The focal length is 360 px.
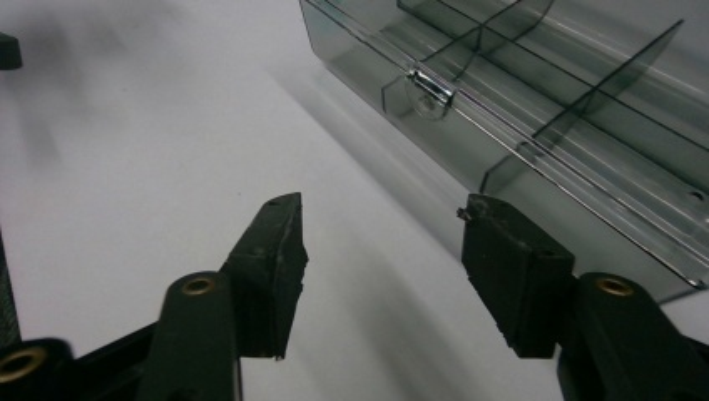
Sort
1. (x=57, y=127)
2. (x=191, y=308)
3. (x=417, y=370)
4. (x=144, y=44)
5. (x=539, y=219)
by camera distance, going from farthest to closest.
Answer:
1. (x=144, y=44)
2. (x=57, y=127)
3. (x=539, y=219)
4. (x=417, y=370)
5. (x=191, y=308)

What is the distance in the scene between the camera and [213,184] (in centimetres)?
17.5

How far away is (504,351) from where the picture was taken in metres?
0.125

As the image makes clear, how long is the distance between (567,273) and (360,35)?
0.118 metres

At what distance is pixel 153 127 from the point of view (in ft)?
0.656

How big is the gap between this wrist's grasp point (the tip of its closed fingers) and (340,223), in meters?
0.047

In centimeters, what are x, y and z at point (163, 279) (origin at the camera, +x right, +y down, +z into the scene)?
(-8.1, 3.4, 15.3)

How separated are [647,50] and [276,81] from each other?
17.7 centimetres

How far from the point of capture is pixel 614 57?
18.5 cm

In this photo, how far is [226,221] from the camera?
6.45 inches

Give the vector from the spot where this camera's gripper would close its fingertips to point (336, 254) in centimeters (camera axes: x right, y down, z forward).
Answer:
(-1.6, 1.6, 3.7)

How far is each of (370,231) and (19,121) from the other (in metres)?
0.225

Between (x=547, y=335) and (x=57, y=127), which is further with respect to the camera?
(x=57, y=127)

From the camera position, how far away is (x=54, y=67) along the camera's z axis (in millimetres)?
239

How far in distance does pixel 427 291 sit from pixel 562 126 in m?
0.089

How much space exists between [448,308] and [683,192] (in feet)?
0.343

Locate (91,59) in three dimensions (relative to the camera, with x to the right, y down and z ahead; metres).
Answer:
(-0.175, -0.094, 0.240)

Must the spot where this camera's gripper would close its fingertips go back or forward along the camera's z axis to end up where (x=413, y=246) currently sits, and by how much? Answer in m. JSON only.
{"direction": "forward", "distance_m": 0.035}

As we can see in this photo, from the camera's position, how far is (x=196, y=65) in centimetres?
22.3

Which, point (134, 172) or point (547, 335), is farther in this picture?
point (134, 172)

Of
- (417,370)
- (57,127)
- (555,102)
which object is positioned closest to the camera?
(417,370)

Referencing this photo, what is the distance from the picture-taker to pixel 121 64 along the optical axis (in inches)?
9.18

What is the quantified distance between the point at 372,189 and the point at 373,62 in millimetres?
54

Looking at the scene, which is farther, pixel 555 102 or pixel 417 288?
pixel 555 102

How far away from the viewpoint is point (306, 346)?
0.435ft

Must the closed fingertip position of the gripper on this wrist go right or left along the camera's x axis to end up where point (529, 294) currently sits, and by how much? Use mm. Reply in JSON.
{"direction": "right", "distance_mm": 25}

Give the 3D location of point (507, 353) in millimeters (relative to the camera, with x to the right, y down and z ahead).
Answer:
(53, 53, 124)
